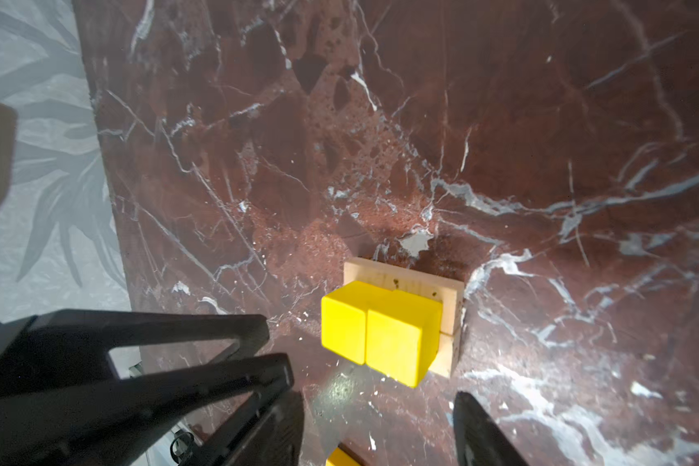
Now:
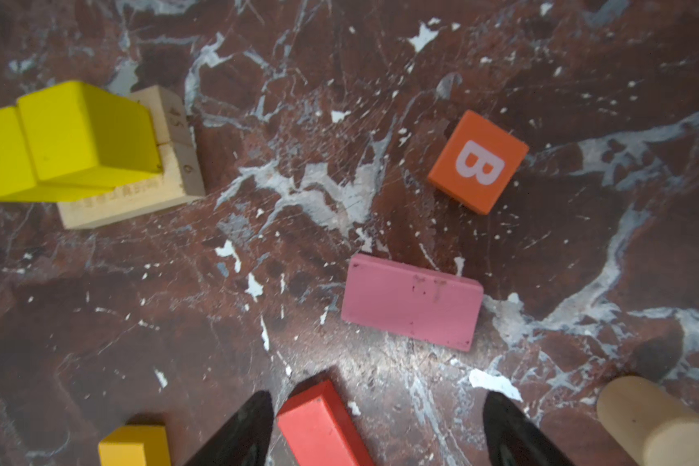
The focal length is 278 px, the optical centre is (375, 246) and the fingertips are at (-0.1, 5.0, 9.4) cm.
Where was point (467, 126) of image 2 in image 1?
out of view
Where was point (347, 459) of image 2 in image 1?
out of view
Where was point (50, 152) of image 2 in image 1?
[382, 358]
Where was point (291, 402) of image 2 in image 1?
out of view
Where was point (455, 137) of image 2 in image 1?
out of view
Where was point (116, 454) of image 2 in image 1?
out of view
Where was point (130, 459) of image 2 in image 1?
out of view
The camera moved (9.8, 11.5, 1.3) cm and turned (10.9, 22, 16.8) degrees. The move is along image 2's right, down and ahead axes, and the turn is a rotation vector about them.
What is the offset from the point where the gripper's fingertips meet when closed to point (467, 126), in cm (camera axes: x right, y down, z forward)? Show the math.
In image 1: out of view, so can't triangulate
Depth ~ 11.4 cm
Right of the camera ~ 3.8 cm
Down from the camera ~ -4.6 cm
Offset = (right, down, depth) - fingertips = (3.8, -4.6, 11.4) - (-0.1, 5.0, 9.4) = (3.9, -9.6, 2.0) cm
Would the fingertips close on that exact spot? no
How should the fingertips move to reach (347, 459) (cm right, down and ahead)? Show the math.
In image 1: out of view, so can't triangulate
Depth ~ 13.9 cm
Right of the camera ~ -1.3 cm
Down from the camera ~ 10.0 cm
Offset = (right, down, depth) - fingertips = (-1.3, 10.0, 13.9) - (-0.1, 5.0, 9.4) = (-1.2, 5.0, 4.5) cm
Would the fingertips close on that exact spot? no
